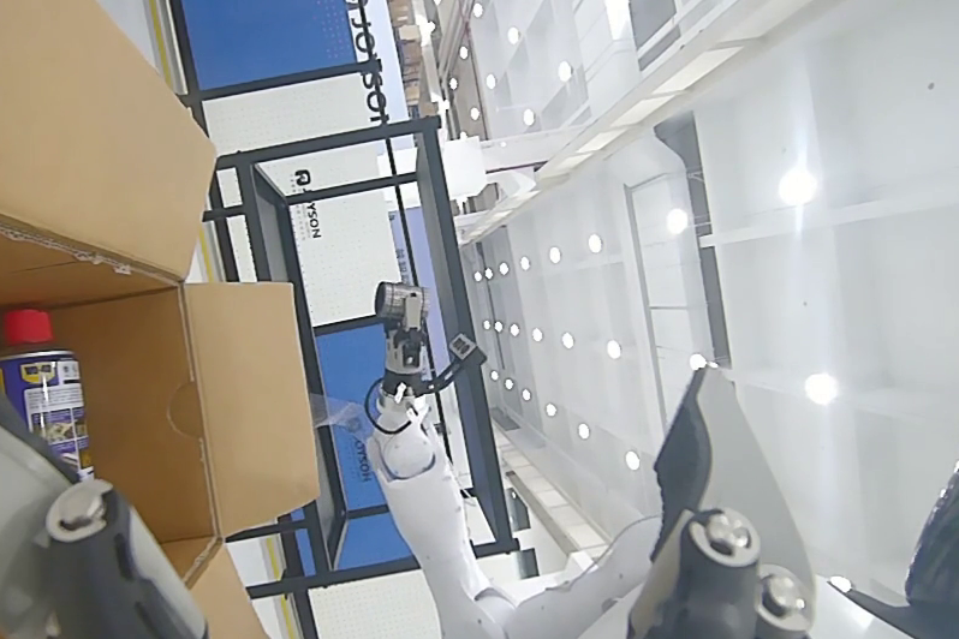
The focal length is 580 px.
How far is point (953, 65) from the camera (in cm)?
309.4
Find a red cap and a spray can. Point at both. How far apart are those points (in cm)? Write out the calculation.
Red cap: at (19, 324), depth ≈ 43.5 cm
Spray can: at (36, 374), depth ≈ 42.7 cm
Gap in the image plane ≈ 4.2 cm
Depth gap = 43.5 - 42.7 = 0.8 cm
Total distance = √(gap in the image plane² + depth gap²) = √(4.2² + 0.8²) = 4.3 cm
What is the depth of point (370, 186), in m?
1.401
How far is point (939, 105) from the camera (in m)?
3.177
